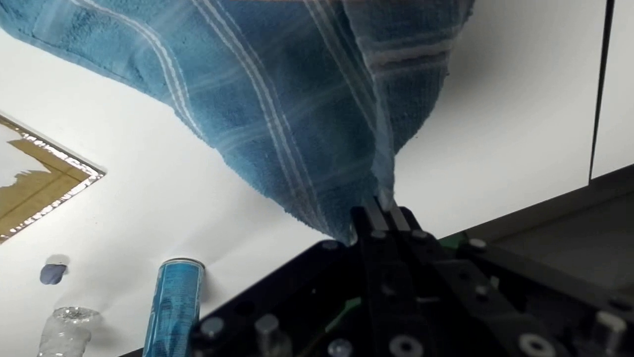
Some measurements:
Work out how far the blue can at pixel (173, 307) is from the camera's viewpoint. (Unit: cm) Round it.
46cm
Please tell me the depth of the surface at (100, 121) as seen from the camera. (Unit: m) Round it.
0.31m
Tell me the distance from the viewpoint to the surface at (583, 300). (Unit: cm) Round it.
9cm
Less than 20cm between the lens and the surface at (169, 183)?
no
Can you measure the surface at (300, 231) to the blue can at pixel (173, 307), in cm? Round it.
20cm
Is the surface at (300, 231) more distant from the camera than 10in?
yes
